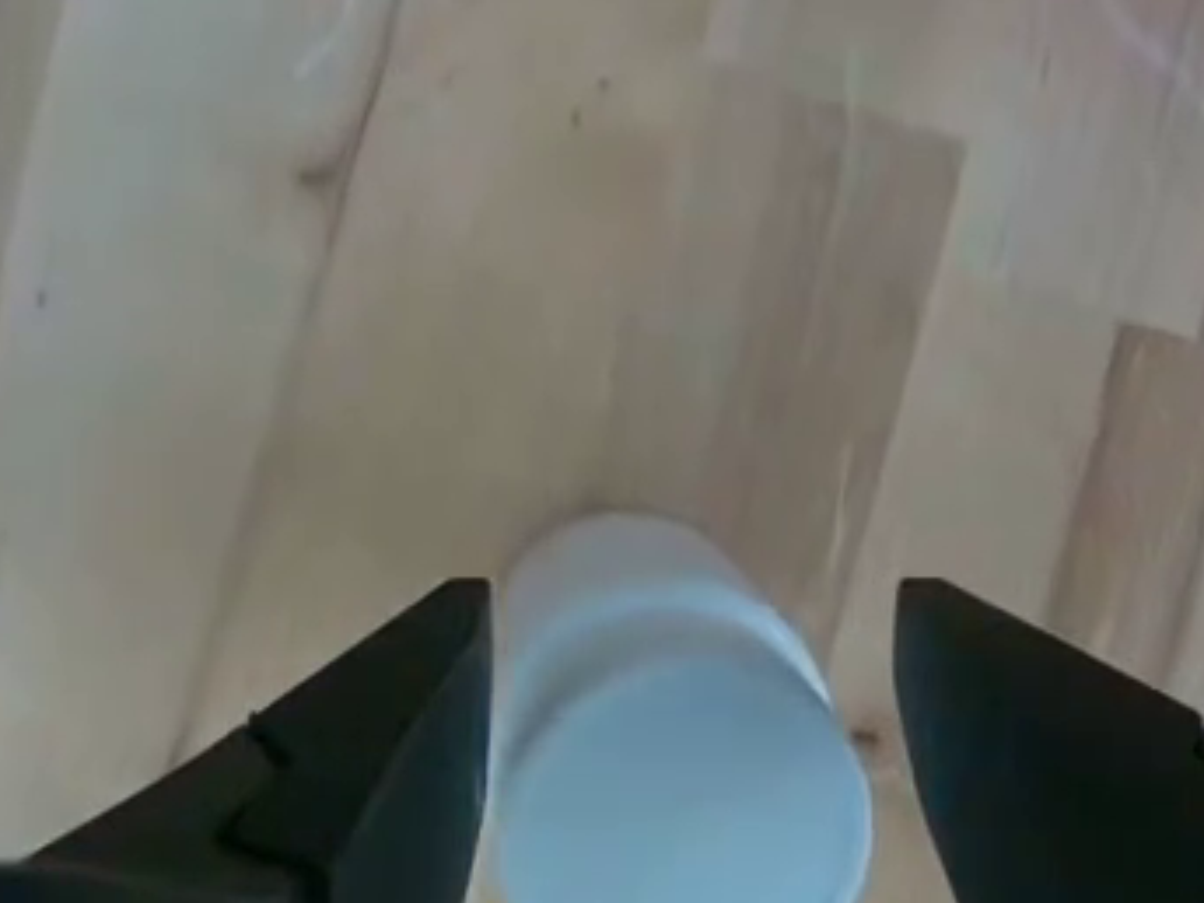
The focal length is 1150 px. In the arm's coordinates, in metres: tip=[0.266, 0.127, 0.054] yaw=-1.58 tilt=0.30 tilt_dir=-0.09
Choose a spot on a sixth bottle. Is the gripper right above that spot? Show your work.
Sixth bottle: at (673, 803)
Spot straight below the gripper: (727, 643)
Gap right in the image ≈ -0.006 m
Gap up in the image ≈ -0.010 m
Image right, in the arm's axes = (cos(yaw), sin(yaw)) = (cos(-1.58), sin(-1.58)) = (-0.009, -1.000)
Image up, in the arm's axes = (-sin(yaw), cos(yaw)) = (1.000, -0.009)
Move = gap right × image right + gap up × image up = -0.006 × (-0.009, -1.000) + (-0.010) × (1.000, -0.009) = (-0.010, 0.006) m
New position = tip + move = (0.266, 0.127) + (-0.010, 0.006) = (0.256, 0.133) m
Length of the move = √((-0.010)² + 0.006²) = 0.012 m
Lined up (within 0.02 m)? 0.012 < 0.02, so yes
